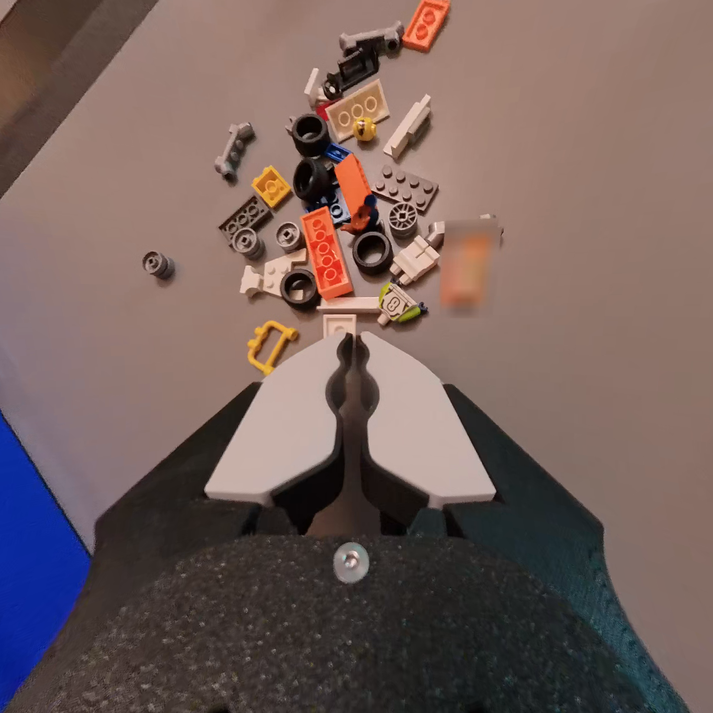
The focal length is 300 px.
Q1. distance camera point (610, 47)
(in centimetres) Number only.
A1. 14.7

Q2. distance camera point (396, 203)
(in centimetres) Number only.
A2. 16.0

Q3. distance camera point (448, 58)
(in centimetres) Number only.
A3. 16.5

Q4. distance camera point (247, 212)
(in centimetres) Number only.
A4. 17.6

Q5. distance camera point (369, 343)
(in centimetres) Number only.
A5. 11.6

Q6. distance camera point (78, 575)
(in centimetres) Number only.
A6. 16.2

